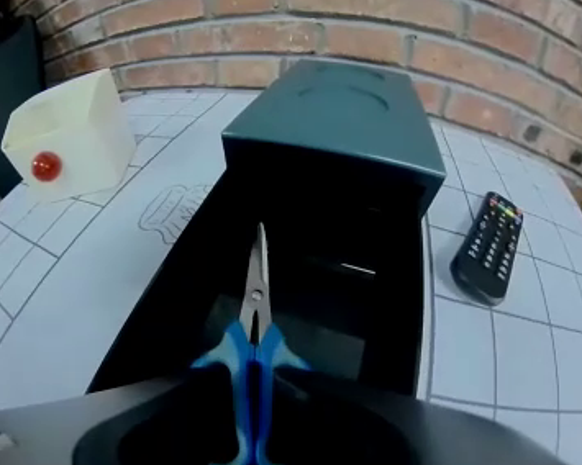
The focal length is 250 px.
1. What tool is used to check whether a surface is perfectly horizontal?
A spirit level
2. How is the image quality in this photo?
The picture is a bit soft, with deep shadows in the dark areas and a bright white surface around them.
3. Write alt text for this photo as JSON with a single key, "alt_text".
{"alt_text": "View from a gripper of blue-handled scissors over a black open box on a white surface with a grid of lines, with a remote control to the right and a brick wall behind."}
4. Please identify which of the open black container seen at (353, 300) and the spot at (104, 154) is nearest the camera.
the open black container seen at (353, 300)
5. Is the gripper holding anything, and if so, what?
It appears to be holding a pair of scissors with blue handles.
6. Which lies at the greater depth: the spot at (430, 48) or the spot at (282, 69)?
the spot at (282, 69)
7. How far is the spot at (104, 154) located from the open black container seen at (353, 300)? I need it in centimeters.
26.2cm
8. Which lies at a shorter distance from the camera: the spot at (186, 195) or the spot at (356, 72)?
the spot at (186, 195)
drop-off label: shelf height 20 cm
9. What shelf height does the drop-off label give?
The label gives a shelf height of 20 cm.
